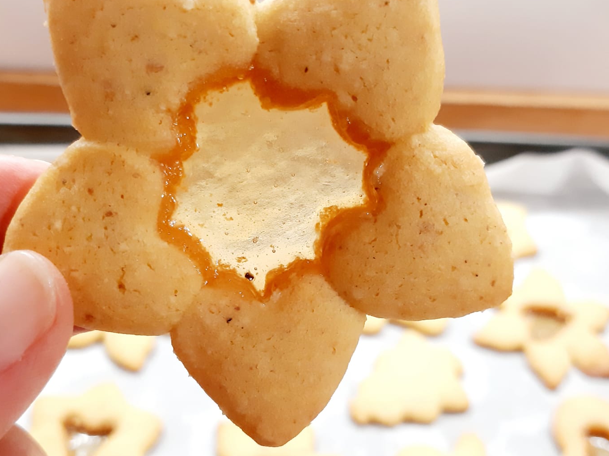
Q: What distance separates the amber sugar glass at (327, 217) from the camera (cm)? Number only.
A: 15.6
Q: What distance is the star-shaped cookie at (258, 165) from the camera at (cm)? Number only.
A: 15.7
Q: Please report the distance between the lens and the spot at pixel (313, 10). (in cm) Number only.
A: 14.5
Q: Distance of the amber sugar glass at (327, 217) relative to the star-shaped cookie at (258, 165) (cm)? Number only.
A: 1.3
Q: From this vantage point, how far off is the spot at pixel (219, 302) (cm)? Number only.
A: 15.1
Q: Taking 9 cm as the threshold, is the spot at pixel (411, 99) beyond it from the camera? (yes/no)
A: Yes
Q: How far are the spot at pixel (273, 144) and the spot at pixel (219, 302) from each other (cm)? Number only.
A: 2.6
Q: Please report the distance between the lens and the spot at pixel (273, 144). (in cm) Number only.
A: 15.6
